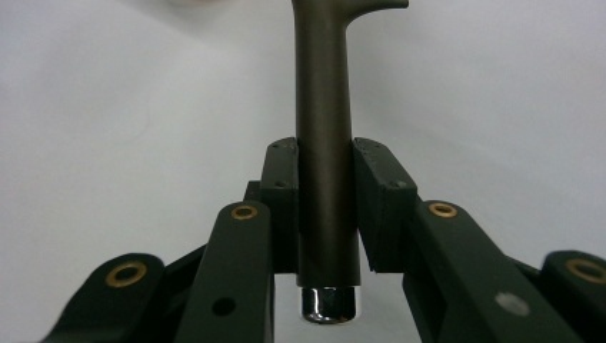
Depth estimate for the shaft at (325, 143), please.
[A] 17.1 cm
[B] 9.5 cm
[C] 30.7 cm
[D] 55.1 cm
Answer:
B
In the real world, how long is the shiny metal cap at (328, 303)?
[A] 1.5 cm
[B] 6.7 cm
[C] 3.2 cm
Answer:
A
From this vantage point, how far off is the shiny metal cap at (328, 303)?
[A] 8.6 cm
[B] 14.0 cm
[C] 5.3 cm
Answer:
A
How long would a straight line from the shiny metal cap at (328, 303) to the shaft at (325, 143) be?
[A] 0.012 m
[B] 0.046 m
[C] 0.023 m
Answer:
B
